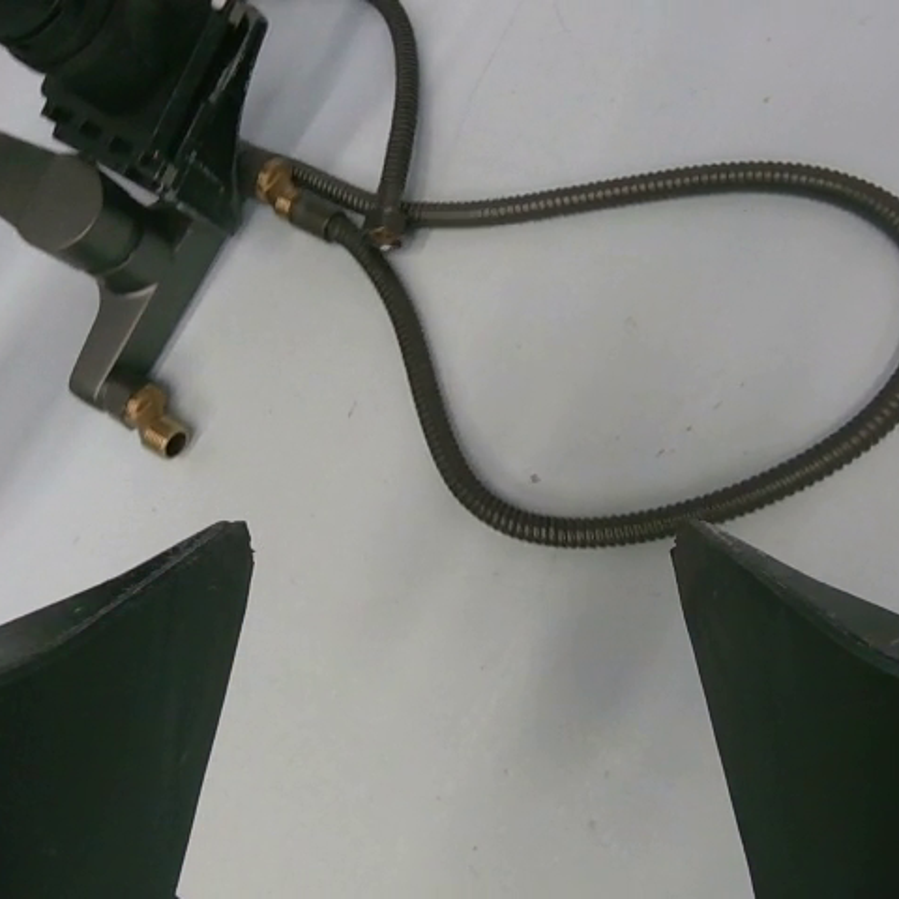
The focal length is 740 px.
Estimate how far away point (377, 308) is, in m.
0.392
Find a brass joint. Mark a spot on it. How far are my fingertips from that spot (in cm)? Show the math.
Where the fingertips would meet: at (461, 537), depth ~ 14.9 cm
Brass joint: at (165, 435), depth ~ 39.2 cm
Forward = object depth - fingertip depth = 39.2 - 14.9 = 24.3 cm
Right of the fingertips ~ -16.1 cm
Down from the fingertips ~ -2.7 cm
Straight-line distance = sqrt(forward**2 + right**2 + down**2) = sqrt(24.3**2 + (-16.1)**2 + (-2.7)**2) = 29.3 cm
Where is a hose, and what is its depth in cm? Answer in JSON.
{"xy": [328, 195], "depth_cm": 40.3}
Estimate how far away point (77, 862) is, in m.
0.086
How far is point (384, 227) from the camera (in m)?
0.380
